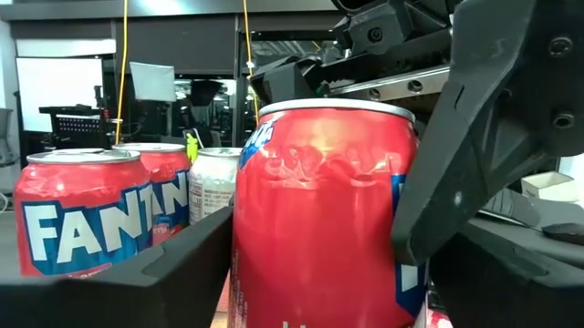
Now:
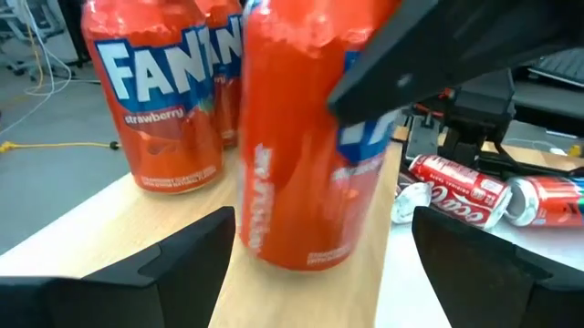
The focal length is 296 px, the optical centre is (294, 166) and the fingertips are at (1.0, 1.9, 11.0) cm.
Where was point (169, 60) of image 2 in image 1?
[102, 219]
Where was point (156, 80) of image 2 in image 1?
[83, 240]
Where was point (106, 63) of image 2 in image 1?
[29, 224]
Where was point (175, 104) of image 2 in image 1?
[101, 263]
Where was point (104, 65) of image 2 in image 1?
[26, 225]
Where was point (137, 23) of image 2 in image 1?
[75, 186]
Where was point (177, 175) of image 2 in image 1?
out of view
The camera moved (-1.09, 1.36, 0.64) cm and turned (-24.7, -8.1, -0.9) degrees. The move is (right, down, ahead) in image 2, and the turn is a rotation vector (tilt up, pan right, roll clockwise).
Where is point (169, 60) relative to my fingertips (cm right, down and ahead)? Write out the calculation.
Match in image 1: (102, 219)
Lens distortion: small, but the shift is too small to rely on once the turn is undone
Estimated depth ≈ 15.5 cm
Right of the camera = (x − centre x) × depth / focal length = (169 − 294) × 15.5 / 296 = -6.5 cm
Down from the camera = (y − centre y) × depth / focal length = (60 − 166) × 15.5 / 296 = -5.6 cm
Offset = (right, down, depth) − fingertips = (-6.5, -5.6, 15.5) − (1.0, 1.9, 11.0) = (-7.5, -7.5, 4.5) cm
Would closing now pinch that exact spot? no
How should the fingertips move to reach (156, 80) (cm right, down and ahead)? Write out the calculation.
Match in image 1: (83, 240)
Lens distortion: small
Corrected for the turn = (83, 240) rotated by (24.7, 8.1, 0.9) degrees = (142, 107)
Disparity in y = 107 − 80 = 27 px
Pixels from centre = 107 − 166 = -59 px
Depth = (focal length × move down − pixels from centre × move ahead) / disparity = (296 × 1.36 − (-59) × 0.64) / 27 = (402.56 − (-37.76)) / 27 = 440.32 / 27 = 16.3 cm
Right of the camera = (x − centre x) × depth / focal length = (156 − 294) × 16.3 / 296 = -7.6 cm
Down from the camera = (y − centre y) × depth / focal length = (80 − 166) × 16.3 / 296 = -4.7 cm
Offset = (right, down, depth) − fingertips = (-7.6, -4.7, 16.3) − (1.0, 1.9, 11.0) = (-8.6, -6.6, 5.3) cm
Would closing now pinch that exact spot? no
